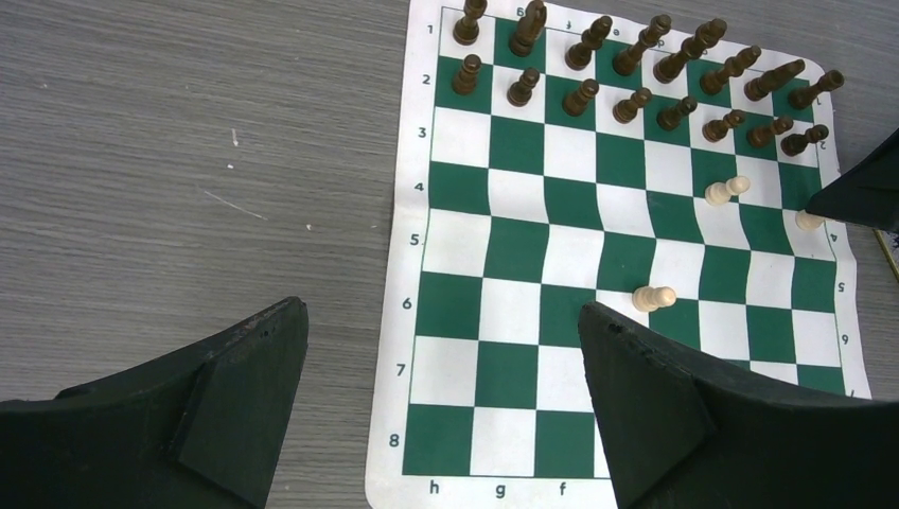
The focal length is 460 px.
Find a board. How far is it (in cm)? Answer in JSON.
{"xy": [553, 214], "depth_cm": 28.3}
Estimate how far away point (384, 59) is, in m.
0.29
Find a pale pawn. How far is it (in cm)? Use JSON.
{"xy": [650, 297], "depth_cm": 27.7}
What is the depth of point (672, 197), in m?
0.31
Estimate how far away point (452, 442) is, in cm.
25.0
